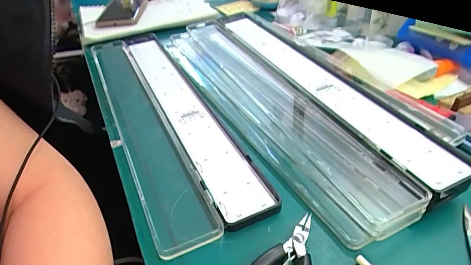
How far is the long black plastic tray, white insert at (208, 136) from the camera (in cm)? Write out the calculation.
Endpoints: (143, 35), (258, 221)
True size: about 27.5 cm
Apparent size = sqrt((258 - 143)^2 + (221 - 35)^2) = 219 px
Focal length: about 330 px
Depth = focal length * true size / apparent size = 330 * 27.5 / 219 = 41.4 cm
